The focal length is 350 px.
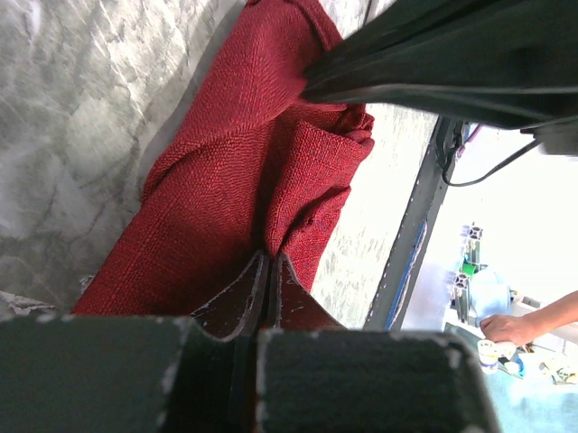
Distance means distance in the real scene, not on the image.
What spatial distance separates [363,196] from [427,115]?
15.0cm

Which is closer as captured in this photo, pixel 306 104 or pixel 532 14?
pixel 532 14

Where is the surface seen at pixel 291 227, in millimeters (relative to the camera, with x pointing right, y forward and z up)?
(1, 143, -4)

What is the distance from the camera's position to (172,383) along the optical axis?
0.033 m

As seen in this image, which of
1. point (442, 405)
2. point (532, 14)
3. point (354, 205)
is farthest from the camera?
point (354, 205)

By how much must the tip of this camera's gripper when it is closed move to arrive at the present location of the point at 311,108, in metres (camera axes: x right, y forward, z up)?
(0.016, 0.000, 0.064)

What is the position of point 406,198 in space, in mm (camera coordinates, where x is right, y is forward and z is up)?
(116, 344, 20)

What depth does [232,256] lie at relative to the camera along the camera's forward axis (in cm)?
13.2

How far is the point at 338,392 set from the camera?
0.098 feet

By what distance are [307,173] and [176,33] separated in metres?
0.064

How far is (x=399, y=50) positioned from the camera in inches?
3.60

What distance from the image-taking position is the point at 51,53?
3.29 inches

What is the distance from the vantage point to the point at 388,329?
368 millimetres

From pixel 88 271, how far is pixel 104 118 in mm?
44

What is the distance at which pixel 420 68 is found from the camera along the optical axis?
0.288 feet

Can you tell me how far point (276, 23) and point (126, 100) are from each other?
2.13 inches

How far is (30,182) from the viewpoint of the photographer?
8.5cm

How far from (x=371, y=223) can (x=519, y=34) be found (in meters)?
0.216

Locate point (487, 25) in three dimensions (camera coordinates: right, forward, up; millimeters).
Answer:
(42, 73, 40)

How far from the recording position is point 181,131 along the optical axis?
106 millimetres

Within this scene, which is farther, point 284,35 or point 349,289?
point 349,289

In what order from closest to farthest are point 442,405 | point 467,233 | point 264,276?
point 442,405 → point 264,276 → point 467,233

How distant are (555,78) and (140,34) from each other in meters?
0.102

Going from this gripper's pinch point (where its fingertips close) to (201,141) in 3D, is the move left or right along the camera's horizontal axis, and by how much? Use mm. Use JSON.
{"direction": "left", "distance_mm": 19}

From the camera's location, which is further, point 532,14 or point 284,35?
point 284,35

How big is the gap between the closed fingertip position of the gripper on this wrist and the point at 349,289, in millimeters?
138

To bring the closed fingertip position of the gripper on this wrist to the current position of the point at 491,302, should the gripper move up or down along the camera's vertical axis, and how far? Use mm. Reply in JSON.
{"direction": "down", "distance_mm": 210}
